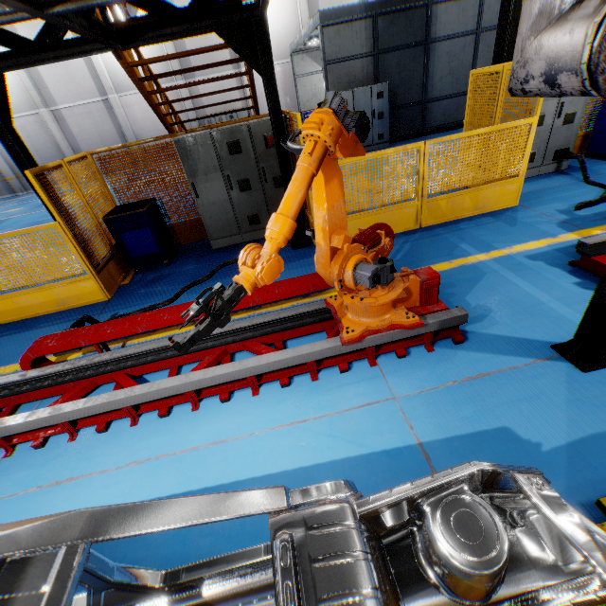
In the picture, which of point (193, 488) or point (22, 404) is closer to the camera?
point (193, 488)

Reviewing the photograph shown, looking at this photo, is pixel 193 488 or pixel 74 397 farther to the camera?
pixel 74 397

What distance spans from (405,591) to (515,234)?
5416 mm

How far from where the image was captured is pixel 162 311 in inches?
147

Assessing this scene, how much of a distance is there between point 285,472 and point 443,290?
3.07m

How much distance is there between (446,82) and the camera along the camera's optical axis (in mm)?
12133

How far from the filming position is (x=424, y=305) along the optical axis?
3.29 metres

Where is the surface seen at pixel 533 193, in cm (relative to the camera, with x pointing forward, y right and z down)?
(623, 474, -225)

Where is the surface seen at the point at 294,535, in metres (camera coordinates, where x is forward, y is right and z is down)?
(1.03, -0.03, 0.79)

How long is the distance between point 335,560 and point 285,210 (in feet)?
5.90

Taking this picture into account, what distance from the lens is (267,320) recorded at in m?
3.62

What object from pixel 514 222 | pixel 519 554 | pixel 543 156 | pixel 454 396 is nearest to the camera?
pixel 519 554

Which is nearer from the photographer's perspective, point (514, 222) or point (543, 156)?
point (514, 222)

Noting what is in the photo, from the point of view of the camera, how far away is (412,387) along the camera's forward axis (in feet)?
9.74

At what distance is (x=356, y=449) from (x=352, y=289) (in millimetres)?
1388

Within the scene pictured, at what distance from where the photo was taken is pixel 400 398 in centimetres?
290

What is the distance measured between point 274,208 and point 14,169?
2279 centimetres

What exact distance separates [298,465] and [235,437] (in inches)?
26.9

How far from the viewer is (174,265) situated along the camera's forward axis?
6.35 metres

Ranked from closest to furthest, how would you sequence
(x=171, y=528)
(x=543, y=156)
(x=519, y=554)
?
(x=171, y=528)
(x=519, y=554)
(x=543, y=156)

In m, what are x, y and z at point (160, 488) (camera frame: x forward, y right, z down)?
(2.58, -1.22, 1.58)

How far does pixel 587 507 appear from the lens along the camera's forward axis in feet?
6.56

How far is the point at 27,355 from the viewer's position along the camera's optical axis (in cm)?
357
